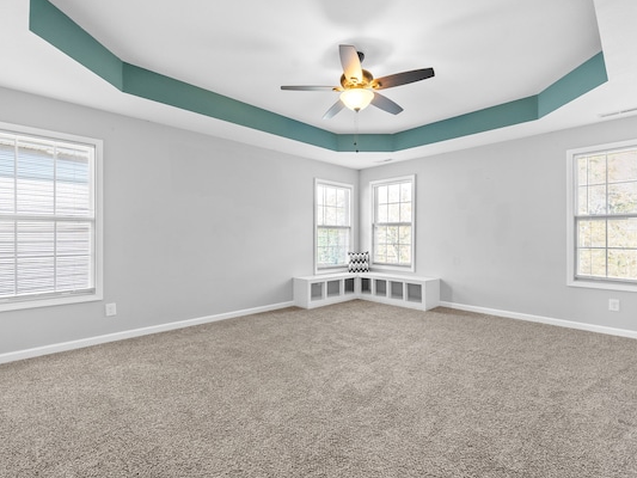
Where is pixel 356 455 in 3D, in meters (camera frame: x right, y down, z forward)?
(0.20, 1.09, 1.78)

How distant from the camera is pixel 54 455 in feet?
6.15

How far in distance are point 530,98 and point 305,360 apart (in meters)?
3.74

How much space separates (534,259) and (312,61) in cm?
359

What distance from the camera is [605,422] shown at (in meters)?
2.00

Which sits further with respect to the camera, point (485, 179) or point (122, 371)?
point (485, 179)

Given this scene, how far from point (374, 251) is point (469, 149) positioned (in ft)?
7.79

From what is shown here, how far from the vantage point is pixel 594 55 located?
284 centimetres

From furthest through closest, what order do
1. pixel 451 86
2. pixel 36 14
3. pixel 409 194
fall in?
1. pixel 409 194
2. pixel 451 86
3. pixel 36 14

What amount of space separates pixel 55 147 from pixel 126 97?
34.1 inches

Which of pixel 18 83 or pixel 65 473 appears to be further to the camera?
pixel 18 83

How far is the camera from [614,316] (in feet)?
12.1

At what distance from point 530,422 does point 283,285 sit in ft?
12.6

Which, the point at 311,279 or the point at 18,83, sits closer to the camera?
the point at 18,83

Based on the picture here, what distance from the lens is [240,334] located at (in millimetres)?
4026

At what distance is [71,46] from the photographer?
2.66 m

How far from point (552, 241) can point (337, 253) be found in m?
3.30

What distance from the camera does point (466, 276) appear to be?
5043 mm

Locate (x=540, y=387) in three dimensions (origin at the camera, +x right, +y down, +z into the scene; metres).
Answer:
(1.63, 1.08, 2.48)

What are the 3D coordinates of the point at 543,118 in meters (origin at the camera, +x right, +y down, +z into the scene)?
(2.50, -1.33, 3.72)

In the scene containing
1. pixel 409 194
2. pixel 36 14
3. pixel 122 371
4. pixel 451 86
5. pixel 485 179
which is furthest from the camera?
pixel 409 194

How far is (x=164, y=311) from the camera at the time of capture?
4.21m

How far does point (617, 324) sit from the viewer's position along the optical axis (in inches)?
144
